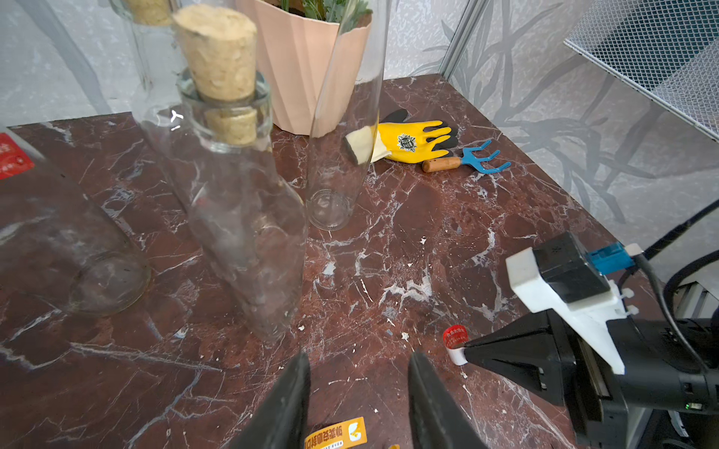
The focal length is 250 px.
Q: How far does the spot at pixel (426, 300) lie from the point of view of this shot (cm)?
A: 34.8 cm
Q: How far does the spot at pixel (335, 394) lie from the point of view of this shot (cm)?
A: 26.7 cm
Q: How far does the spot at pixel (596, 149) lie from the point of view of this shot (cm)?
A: 56.1 cm
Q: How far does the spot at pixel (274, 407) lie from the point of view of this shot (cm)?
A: 6.7 cm
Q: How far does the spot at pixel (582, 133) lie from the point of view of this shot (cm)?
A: 57.2 cm
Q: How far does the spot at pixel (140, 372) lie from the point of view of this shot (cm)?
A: 24.1 cm
